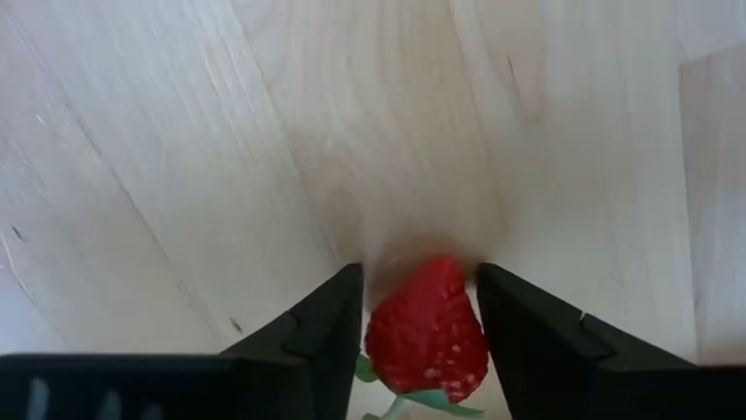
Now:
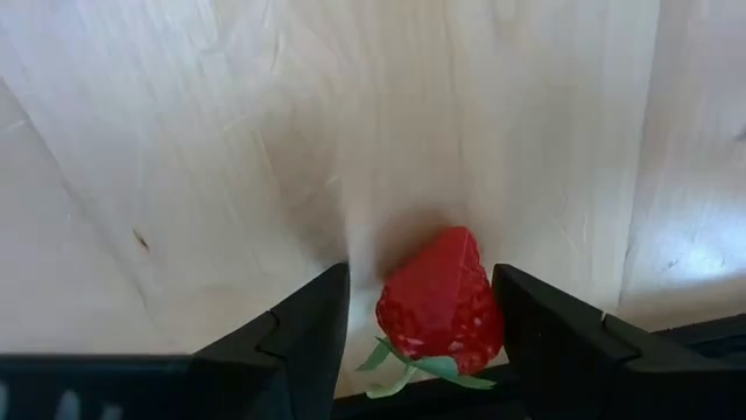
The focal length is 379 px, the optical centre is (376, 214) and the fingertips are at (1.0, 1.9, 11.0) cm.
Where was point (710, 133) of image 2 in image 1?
out of view
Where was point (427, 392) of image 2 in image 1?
out of view
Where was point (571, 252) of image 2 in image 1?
[630, 302]
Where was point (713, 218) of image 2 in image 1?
out of view
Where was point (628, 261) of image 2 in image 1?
[700, 312]
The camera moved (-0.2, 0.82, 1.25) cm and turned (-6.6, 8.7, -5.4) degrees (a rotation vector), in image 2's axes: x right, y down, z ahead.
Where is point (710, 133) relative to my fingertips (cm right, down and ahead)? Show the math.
Same point in image 1: out of view, so can't triangulate
Depth ~ 9.7 cm
Right of the camera = (x - centre x) * depth / focal length = (710 - 376) * 9.7 / 379 = 8.5 cm
Down from the camera = (y - centre y) * depth / focal length = (133 - 214) * 9.7 / 379 = -2.1 cm
From the fingertips = (right, down, depth) - fingertips = (8.5, -2.1, 9.7) - (1.0, 1.9, 11.0) = (7.5, -4.0, -1.3) cm
Between the fingers? no
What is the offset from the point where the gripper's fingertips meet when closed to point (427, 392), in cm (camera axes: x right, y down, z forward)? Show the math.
Same point in image 1: out of view, so can't triangulate
Depth ~ 12.8 cm
Right of the camera = (x - centre x) * depth / focal length = (427 - 376) * 12.8 / 379 = 1.7 cm
Down from the camera = (y - centre y) * depth / focal length = (392 - 214) * 12.8 / 379 = 6.0 cm
From the fingertips = (right, down, depth) - fingertips = (1.7, 6.0, 12.8) - (1.0, 1.9, 11.0) = (0.7, 4.1, 1.8) cm
Between the fingers? no
